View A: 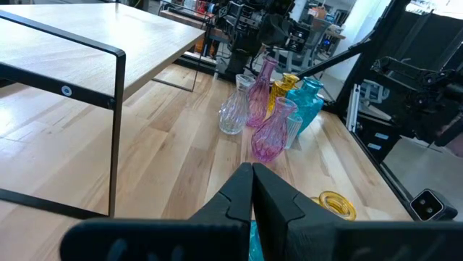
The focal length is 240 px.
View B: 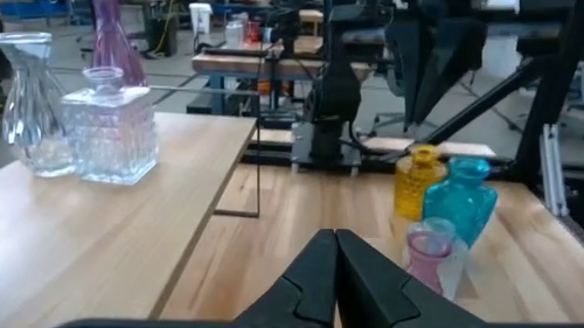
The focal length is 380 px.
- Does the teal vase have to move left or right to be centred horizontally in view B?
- left
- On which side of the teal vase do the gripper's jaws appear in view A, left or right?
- left
